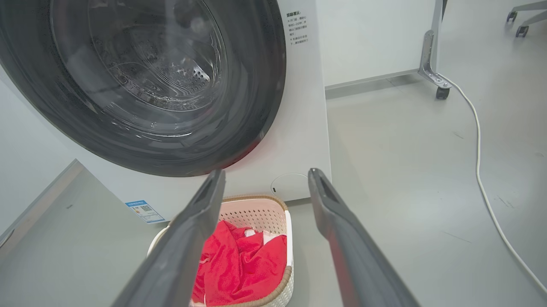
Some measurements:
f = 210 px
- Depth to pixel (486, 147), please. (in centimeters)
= 61.8
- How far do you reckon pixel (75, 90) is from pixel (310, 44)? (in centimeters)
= 44.3
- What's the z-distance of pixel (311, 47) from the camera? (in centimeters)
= 35.0
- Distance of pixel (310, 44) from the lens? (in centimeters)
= 34.6
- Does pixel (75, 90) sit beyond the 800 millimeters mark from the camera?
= nope
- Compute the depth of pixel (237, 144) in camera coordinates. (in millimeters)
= 433
